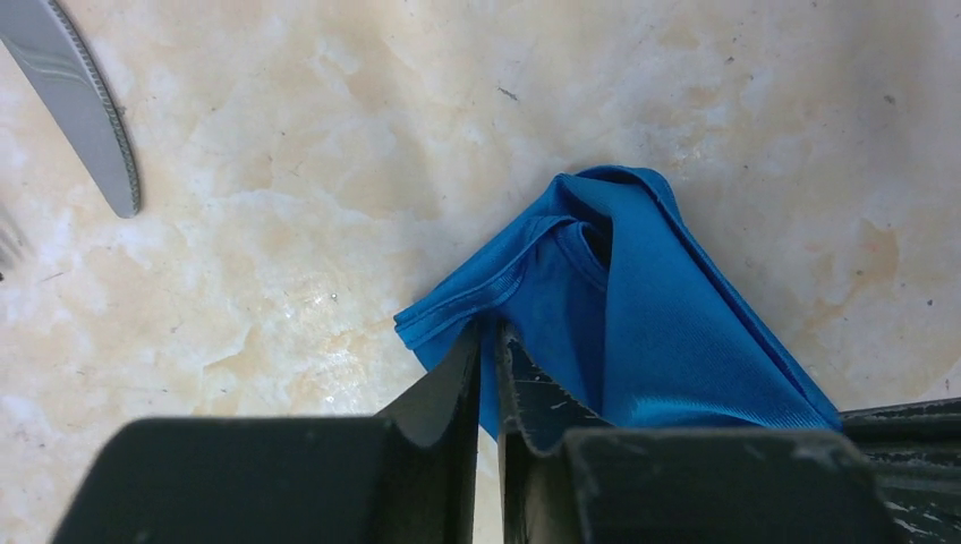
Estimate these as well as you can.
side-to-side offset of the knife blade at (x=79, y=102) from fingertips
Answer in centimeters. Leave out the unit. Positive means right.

-13.5

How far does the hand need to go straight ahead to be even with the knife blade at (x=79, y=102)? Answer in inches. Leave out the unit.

2.5

